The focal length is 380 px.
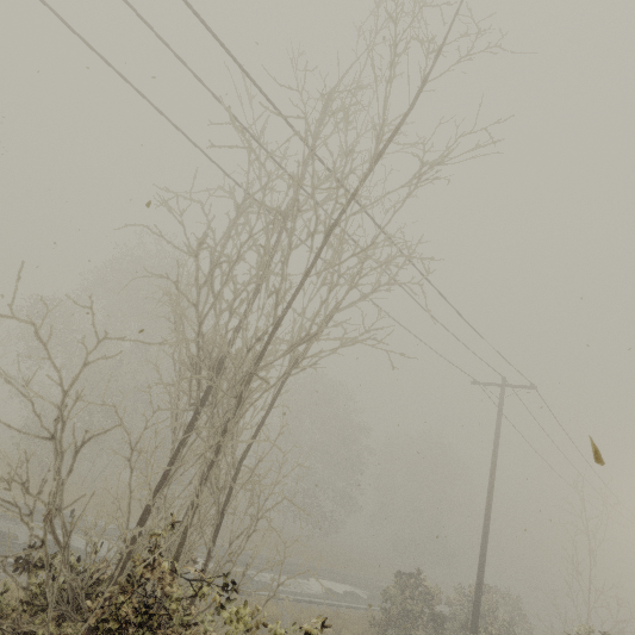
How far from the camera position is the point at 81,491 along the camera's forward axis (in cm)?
2438

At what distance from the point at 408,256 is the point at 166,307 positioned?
79.3 feet

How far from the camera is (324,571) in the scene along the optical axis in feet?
91.8

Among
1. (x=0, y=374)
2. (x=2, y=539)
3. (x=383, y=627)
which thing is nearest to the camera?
(x=0, y=374)

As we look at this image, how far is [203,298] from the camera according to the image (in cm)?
2981

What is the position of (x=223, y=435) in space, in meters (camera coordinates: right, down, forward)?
(-1.73, 2.13, 7.03)

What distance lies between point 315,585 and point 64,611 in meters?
19.9

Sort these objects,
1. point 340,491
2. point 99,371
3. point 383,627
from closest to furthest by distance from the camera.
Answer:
point 383,627
point 99,371
point 340,491

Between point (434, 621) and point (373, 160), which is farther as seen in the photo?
point (434, 621)

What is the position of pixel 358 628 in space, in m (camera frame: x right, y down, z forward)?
(1.67, 13.02, 16.91)

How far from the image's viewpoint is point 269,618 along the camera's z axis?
1472 cm

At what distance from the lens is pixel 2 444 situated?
97.0ft

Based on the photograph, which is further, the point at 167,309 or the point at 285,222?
the point at 167,309

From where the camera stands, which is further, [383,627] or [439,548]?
[439,548]

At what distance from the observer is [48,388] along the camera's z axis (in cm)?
2906

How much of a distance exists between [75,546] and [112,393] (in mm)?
12392

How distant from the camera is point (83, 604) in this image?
6.14 metres

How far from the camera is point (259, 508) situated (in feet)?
27.7
